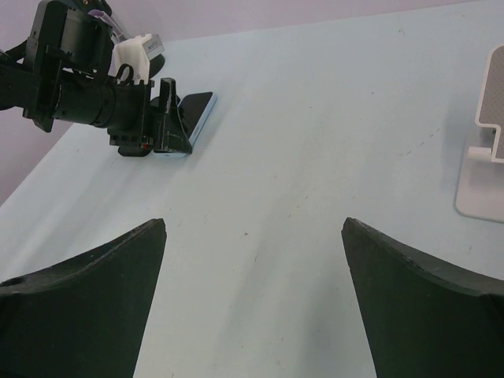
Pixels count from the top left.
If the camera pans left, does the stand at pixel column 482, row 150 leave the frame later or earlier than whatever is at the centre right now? earlier
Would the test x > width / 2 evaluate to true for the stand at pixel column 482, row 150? yes
